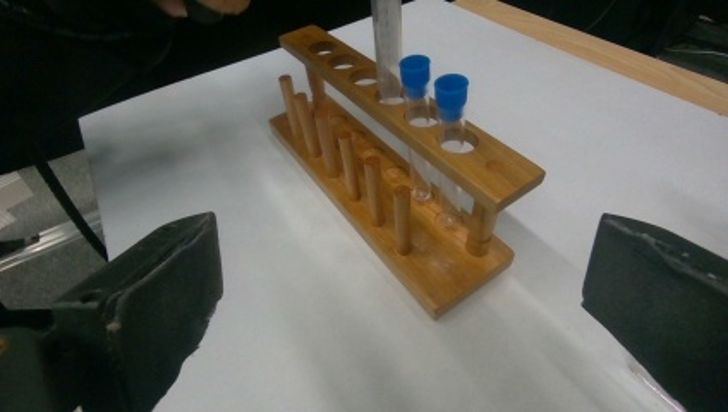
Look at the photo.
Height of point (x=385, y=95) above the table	3.5 in
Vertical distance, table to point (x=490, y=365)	0.0 in
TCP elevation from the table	5.2 in
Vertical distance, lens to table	8.6 in
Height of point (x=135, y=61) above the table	3.6 in
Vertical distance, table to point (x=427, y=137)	3.4 in
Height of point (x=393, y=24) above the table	5.1 in
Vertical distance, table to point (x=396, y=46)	4.6 in
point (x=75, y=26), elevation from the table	5.0 in
